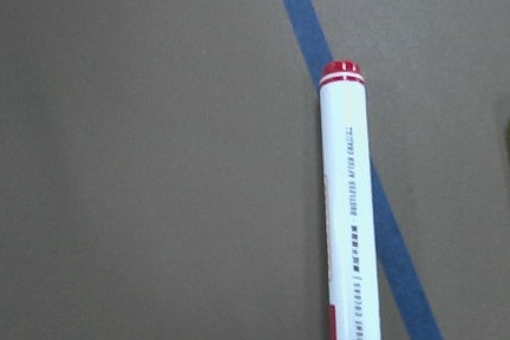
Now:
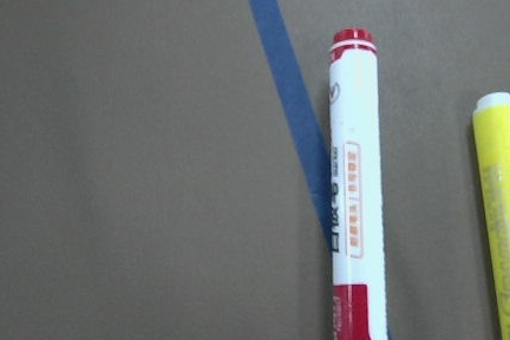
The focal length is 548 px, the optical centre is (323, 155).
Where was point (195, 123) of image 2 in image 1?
[240, 131]
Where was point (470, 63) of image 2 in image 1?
[505, 64]
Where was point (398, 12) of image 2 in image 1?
[433, 16]
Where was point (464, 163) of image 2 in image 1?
[503, 164]
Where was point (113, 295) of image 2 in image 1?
[171, 301]
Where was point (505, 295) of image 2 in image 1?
out of view
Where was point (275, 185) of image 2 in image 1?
[321, 190]
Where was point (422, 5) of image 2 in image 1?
[455, 8]
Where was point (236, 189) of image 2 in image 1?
[284, 195]
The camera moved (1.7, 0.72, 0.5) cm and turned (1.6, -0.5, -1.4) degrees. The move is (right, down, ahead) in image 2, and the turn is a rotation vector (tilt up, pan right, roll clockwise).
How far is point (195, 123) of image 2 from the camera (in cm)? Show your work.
Same point in image 1: (240, 131)
Lens distortion: small
Without the rotation = (240, 131) rotated by (-1.6, 0.5, 1.4) degrees = (245, 144)
Parallax in x = 245 - 195 = 50 px
Pixels from centre = 245 - 323 = -78 px
Depth = (focal length * move right - pixels from centre * move ahead) / parallax = (548 * 1.7 - (-78) * 0.5) / 50 = (931.6 - (-39)) / 50 = 970.6 / 50 = 19.4 cm
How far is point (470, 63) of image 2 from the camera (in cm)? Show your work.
Same point in image 1: (505, 64)
Lens distortion: small
Without the rotation = (505, 64) rotated by (-1.6, 0.5, 1.4) degrees = (512, 84)
Parallax in x = 512 - 470 = 42 px
Pixels from centre = 512 - 323 = 189 px
Depth = (focal length * move right - pixels from centre * move ahead) / parallax = (548 * 1.7 - 189 * 0.5) / 42 = (931.6 - 94.5) / 42 = 837.1 / 42 = 19.9 cm
